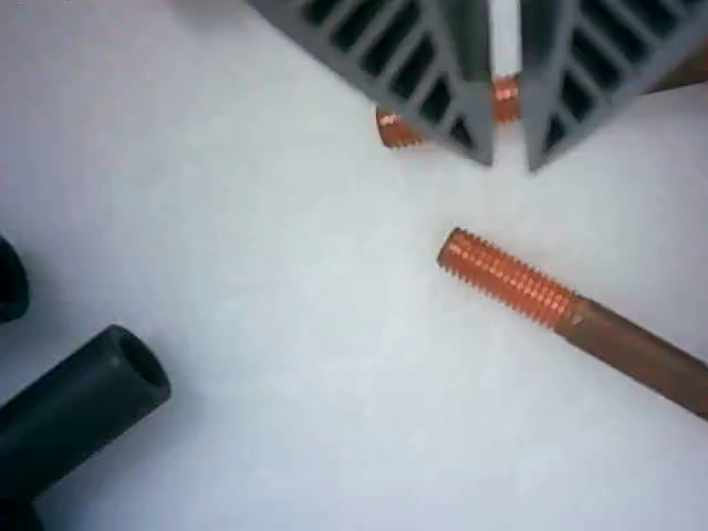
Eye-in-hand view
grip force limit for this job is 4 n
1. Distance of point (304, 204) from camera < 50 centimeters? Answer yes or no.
yes
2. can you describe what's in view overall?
a pale surface has copper-coloured threaded rods toward the right and top, and dark hollow tubes at the left edge. two grey slatted gripper fingers reach in from the top, partly covering one of the rods.
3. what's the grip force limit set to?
4 n
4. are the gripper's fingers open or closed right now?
slightly open, with a narrow gap
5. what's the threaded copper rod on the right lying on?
it's lying on a plain white surface.
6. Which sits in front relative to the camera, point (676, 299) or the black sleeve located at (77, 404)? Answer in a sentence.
Between point (676, 299) and the black sleeve located at (77, 404), the one more in the foreground is the black sleeve located at (77, 404).
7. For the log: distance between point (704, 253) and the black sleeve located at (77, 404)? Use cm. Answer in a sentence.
From point (704, 253) to the black sleeve located at (77, 404) it is 26.2 centimeters.
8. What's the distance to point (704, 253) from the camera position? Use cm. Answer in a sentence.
Judging by eye, point (704, 253) is 21.9 centimeters from the camera.
